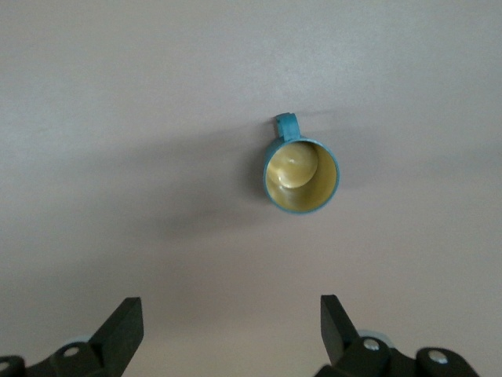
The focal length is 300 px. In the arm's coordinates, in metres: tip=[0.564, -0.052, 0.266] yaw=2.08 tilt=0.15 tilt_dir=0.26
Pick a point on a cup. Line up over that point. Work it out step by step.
Cup: pixel (302, 177)
Going straight down, the gripper lands at: (249, 183)
Error right in the picture ≈ 0.072 m
Error up in the picture ≈ 0.009 m
Picture right, in the arm's axes = (cos(yaw), sin(yaw)) = (cos(2.08), sin(2.08)) = (-0.487, 0.873)
Picture up, in the arm's axes = (-sin(yaw), cos(yaw)) = (-0.873, -0.487)
Move = error right * picture right + error up * picture up = 0.072 * (-0.487, 0.873) + 0.009 * (-0.873, -0.487) = (-0.043, 0.058) m
Goal = tip + move = (0.564, -0.052) + (-0.043, 0.058) = (0.521, 0.006) m
Distance to move = sqrt((-0.043)^2 + 0.058^2) = 0.072 m
Lined up before moving (within 0.02 m)? 0.072 >= 0.02, so no
